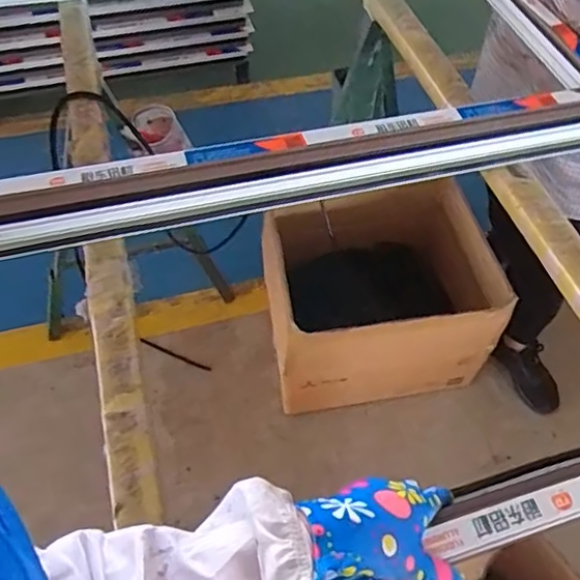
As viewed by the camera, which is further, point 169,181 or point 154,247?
point 154,247

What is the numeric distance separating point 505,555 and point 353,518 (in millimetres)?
635

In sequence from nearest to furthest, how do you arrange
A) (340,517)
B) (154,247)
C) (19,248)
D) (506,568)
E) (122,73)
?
(340,517) → (19,248) → (506,568) → (154,247) → (122,73)

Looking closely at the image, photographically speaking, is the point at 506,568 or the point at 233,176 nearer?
the point at 233,176

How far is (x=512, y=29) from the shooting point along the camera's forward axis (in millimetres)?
1152

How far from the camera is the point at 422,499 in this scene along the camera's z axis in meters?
0.487

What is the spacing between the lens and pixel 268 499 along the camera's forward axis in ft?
1.434

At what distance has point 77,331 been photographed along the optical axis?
1.676 m

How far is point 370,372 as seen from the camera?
1402 millimetres

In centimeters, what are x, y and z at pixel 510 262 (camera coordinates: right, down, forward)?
(56.8, -7.2, 149.9)

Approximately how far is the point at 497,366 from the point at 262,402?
628mm

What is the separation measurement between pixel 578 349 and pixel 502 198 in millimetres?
803

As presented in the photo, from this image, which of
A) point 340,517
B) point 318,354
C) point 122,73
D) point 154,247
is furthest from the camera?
point 122,73

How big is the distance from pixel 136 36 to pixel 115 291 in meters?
1.617

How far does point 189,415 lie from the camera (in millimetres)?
1582

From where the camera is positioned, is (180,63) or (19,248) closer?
(19,248)

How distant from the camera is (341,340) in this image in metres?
1.233

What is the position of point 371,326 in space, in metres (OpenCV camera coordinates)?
(0.168, 0.074, 1.219)

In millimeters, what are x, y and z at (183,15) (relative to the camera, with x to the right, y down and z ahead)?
(-367, -951, 1984)

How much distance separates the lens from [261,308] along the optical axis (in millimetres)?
1745

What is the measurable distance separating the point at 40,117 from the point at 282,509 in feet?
6.621

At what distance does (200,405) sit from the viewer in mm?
1587

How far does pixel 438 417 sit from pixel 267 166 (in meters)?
1.049
